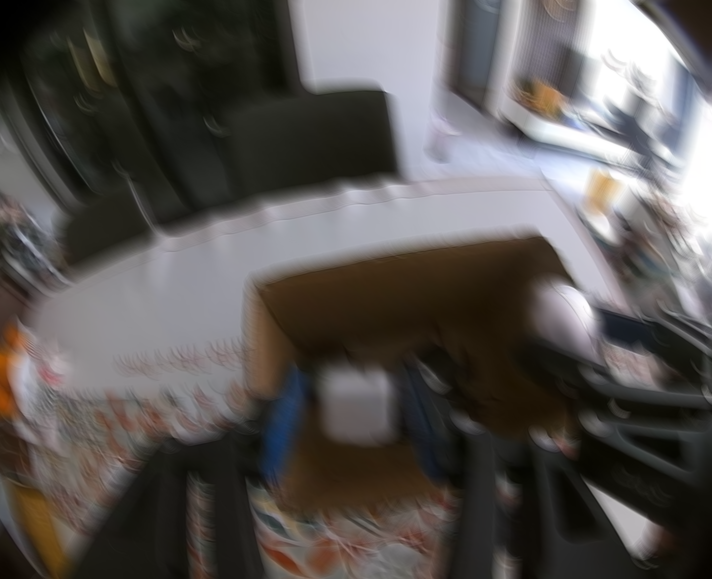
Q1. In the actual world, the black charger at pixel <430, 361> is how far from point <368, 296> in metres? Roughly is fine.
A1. 0.10 meters

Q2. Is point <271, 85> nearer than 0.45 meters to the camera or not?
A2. no

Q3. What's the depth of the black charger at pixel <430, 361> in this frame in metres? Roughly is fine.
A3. 0.25 meters

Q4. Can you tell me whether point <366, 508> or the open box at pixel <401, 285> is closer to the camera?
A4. point <366, 508>

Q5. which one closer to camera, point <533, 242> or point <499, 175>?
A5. point <533, 242>

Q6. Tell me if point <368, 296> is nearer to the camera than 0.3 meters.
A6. yes

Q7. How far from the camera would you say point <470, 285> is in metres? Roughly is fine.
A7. 0.22 meters

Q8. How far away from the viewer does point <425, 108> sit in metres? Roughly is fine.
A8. 1.00 meters

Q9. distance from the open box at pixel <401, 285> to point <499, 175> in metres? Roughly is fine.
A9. 0.41 meters

